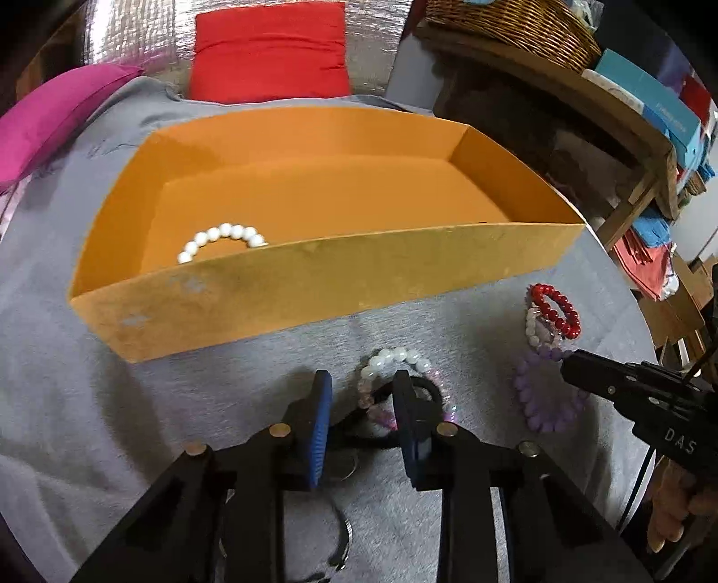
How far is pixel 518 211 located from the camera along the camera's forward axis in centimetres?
25.0

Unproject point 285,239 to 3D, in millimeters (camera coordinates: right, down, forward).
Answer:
(-50, -47, 179)

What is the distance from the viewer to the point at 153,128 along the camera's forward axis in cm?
25.3

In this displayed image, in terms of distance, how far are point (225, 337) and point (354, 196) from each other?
0.525ft

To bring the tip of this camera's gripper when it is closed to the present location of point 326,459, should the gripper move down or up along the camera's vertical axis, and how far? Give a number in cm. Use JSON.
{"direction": "down", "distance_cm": 3.6}

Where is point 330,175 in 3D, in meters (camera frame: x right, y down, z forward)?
(-0.026, -0.127, 0.242)

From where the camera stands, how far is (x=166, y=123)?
0.878 feet

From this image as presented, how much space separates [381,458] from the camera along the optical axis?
0.385 feet

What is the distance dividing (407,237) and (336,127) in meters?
0.20

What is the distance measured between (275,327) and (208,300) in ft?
0.14

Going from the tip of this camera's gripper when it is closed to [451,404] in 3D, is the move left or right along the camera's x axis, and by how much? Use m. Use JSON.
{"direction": "right", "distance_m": 0.051}

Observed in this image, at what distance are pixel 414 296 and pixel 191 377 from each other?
0.450 ft

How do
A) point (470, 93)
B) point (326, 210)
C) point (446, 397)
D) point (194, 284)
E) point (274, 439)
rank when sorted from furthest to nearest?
point (470, 93) → point (326, 210) → point (446, 397) → point (194, 284) → point (274, 439)

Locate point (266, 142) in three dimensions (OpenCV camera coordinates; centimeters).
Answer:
(-8.9, -16.0, 22.1)

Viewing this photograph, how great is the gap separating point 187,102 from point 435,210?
0.49m

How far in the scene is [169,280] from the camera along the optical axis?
8.4 cm

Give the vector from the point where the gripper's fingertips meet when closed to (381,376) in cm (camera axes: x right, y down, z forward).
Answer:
(1.2, 0.1, 0.9)

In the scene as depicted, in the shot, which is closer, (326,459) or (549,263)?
(326,459)

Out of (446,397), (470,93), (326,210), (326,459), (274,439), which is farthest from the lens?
(470,93)

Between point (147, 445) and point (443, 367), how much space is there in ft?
0.56

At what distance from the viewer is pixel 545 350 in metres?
0.17

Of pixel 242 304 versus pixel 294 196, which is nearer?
pixel 242 304

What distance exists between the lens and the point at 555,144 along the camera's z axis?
1.767 ft

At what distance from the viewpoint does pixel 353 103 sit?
44.6cm

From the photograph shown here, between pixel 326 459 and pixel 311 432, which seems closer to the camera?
pixel 311 432

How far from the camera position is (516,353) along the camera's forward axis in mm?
165

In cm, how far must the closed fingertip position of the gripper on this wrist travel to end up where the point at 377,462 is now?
4.3
